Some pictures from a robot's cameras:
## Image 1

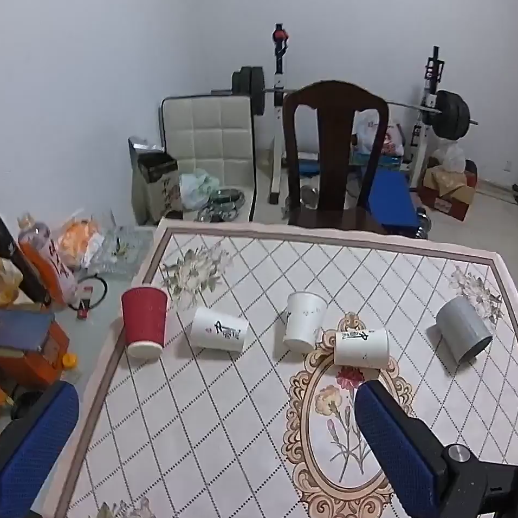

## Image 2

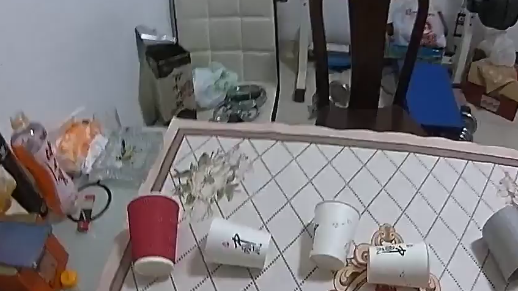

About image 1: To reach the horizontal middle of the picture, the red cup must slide right.
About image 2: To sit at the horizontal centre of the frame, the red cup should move right.
